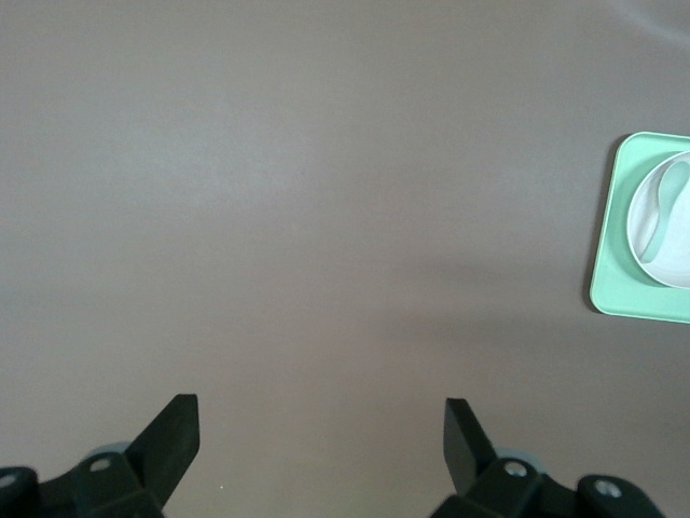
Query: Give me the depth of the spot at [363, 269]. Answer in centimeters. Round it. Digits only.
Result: 62
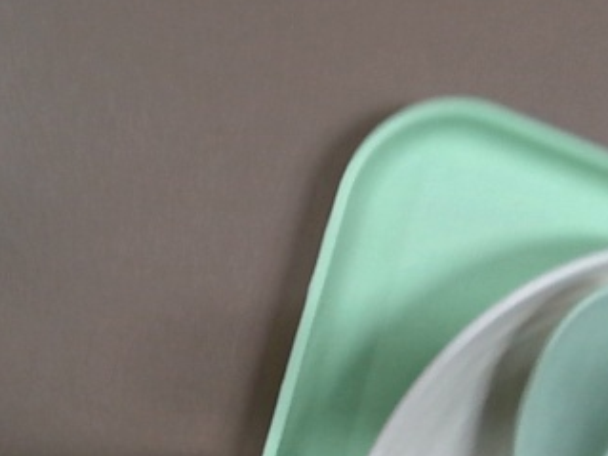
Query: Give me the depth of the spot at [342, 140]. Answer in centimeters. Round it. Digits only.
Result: 21
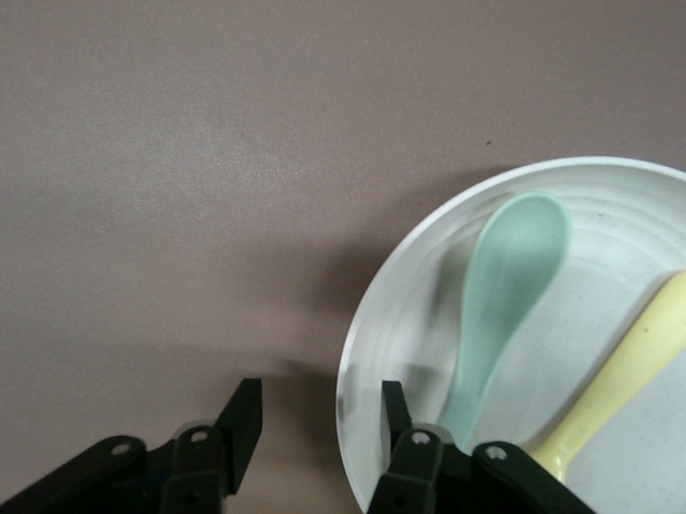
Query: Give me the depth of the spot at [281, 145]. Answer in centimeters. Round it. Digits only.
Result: 19
